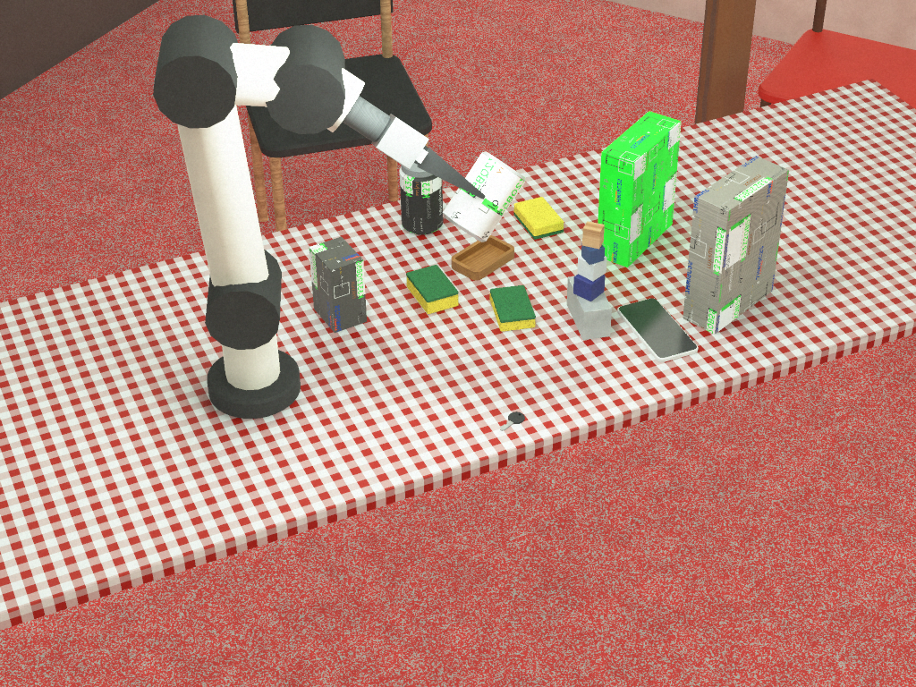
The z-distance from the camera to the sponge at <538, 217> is 2.76m.
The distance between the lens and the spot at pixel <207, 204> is 2.18m.
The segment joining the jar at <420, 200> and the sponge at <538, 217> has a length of 0.21m.
